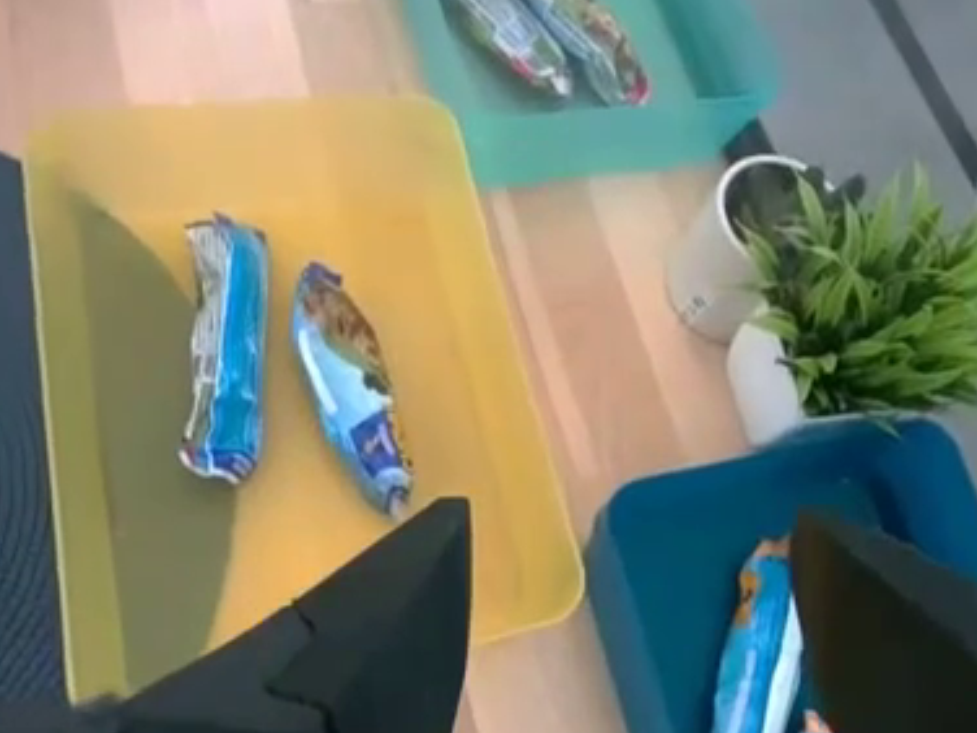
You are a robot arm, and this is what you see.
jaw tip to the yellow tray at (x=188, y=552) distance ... 30.6 cm.
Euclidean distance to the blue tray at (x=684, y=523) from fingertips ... 31.5 cm.
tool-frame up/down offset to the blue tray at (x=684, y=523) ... 14.4 cm down.
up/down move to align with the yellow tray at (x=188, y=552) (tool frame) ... 12.9 cm down.
